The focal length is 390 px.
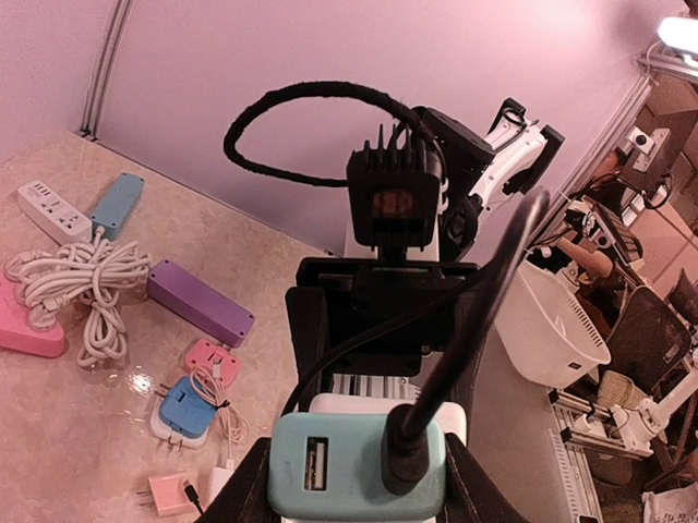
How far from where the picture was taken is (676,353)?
4.678 feet

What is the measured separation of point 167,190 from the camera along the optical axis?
69.1 cm

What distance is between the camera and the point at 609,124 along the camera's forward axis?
2.154 ft

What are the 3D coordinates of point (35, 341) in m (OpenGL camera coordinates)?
(-0.349, -0.088, -0.321)

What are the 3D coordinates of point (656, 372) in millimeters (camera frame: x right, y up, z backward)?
(1544, -554, -1463)

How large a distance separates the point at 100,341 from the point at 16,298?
123mm

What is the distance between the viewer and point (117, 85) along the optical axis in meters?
0.69

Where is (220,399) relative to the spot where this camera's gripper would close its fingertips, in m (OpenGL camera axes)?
(-0.144, -0.101, -0.298)

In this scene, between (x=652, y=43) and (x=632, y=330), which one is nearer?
(x=652, y=43)

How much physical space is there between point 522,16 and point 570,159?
31.5 cm

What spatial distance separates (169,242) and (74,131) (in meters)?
0.44

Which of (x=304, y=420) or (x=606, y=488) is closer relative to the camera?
(x=304, y=420)

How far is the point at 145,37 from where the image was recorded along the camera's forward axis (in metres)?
0.63

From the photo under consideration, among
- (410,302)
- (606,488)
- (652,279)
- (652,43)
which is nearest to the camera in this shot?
(410,302)

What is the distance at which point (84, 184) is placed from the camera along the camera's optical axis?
57.6 centimetres

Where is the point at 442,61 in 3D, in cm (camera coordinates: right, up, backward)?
(17.1, 37.4, -63.8)

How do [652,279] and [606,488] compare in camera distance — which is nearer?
[606,488]

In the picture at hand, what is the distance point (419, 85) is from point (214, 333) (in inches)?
22.05

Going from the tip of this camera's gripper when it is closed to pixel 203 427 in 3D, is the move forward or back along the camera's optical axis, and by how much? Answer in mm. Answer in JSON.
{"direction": "forward", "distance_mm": 275}

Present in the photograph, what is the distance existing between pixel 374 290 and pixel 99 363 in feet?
1.23

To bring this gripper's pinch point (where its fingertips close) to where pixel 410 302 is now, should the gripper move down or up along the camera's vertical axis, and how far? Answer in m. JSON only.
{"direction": "up", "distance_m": 0.030}

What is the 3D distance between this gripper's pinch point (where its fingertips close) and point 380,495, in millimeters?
22

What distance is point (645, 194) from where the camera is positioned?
0.57m

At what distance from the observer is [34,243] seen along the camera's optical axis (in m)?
0.43

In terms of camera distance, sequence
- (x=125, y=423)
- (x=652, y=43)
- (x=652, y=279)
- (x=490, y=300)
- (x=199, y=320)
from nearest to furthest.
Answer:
(x=490, y=300) < (x=125, y=423) < (x=199, y=320) < (x=652, y=43) < (x=652, y=279)

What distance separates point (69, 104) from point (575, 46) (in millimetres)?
1044

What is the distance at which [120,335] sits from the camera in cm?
40.2
